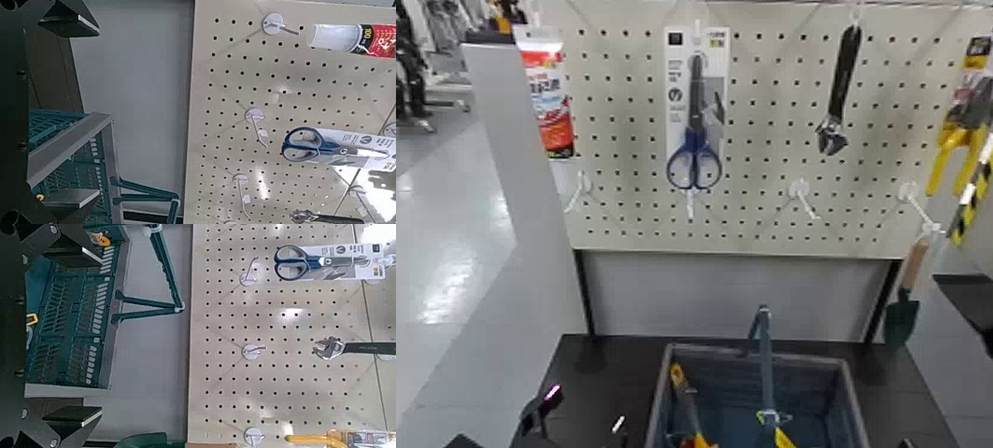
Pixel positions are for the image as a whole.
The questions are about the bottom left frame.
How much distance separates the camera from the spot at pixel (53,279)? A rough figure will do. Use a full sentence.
The spot at pixel (53,279) lies at roughly 0.38 metres from the camera.
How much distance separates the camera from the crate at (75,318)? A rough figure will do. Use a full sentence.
The crate at (75,318) lies at roughly 0.35 metres from the camera.
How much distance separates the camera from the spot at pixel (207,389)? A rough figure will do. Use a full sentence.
The spot at pixel (207,389) lies at roughly 0.44 metres from the camera.
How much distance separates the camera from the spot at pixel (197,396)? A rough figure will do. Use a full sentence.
The spot at pixel (197,396) lies at roughly 0.44 metres from the camera.
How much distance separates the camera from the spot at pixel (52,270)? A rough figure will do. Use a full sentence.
The spot at pixel (52,270) lies at roughly 0.38 metres from the camera.
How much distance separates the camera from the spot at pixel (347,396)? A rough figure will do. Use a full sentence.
The spot at pixel (347,396) lies at roughly 0.41 metres from the camera.
